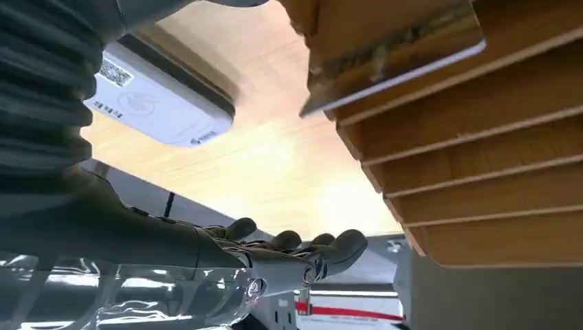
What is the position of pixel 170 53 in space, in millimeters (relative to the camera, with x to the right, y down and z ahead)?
(-94, -88, 229)

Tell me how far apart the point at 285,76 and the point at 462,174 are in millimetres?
154

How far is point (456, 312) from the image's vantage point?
0.883ft

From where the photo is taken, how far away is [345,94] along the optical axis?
0.09 meters

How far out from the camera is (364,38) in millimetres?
115

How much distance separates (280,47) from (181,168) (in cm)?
25.1

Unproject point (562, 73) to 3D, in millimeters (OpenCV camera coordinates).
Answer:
(103, -36, 112)

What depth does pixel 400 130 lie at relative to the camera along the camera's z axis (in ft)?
0.48

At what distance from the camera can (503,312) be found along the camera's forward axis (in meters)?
0.25

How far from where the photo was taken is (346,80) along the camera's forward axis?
101 millimetres

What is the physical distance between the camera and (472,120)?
0.411ft

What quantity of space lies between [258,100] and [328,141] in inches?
3.71

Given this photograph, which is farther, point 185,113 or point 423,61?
point 185,113

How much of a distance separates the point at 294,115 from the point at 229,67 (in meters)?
0.08

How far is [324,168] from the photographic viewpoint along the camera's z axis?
14.95 inches

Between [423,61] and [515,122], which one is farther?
[515,122]

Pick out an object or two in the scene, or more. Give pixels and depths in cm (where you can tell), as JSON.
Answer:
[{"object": "sensor", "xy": [162, 103], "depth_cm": 24.0}, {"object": "card", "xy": [392, 58]}]

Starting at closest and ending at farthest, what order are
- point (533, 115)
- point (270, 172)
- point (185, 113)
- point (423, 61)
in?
point (423, 61), point (533, 115), point (185, 113), point (270, 172)
